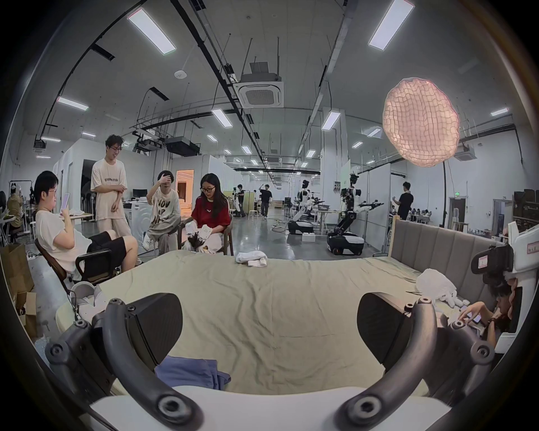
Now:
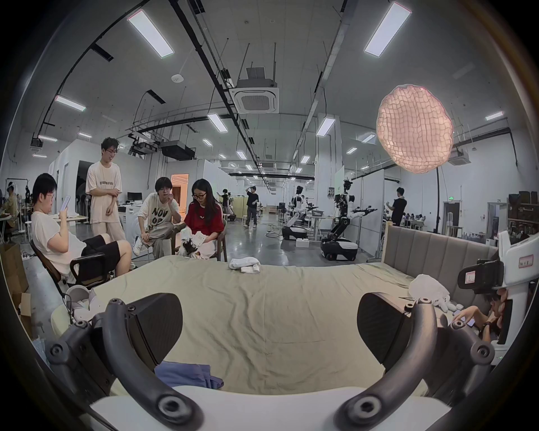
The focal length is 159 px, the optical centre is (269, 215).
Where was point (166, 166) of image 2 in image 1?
[171, 162]
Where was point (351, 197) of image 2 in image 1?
[358, 191]
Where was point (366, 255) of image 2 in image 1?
[372, 250]
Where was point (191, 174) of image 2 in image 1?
[196, 170]
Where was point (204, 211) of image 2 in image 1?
[212, 204]
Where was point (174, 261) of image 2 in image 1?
[180, 256]
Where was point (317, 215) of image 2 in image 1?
[323, 209]
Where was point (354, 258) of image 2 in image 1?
[360, 253]
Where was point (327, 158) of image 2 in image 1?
[333, 152]
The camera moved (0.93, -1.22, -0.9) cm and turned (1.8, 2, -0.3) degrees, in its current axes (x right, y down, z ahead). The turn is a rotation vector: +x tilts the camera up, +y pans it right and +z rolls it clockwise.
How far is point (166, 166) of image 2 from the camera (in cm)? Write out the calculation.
Same point in image 1: (171, 162)
Lens distortion: too large to triangulate
Estimated depth ≈ 660.4 cm
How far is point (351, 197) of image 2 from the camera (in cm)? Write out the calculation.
Same point in image 1: (358, 191)
Lens distortion: too large to triangulate
Estimated depth ≈ 261.1 cm
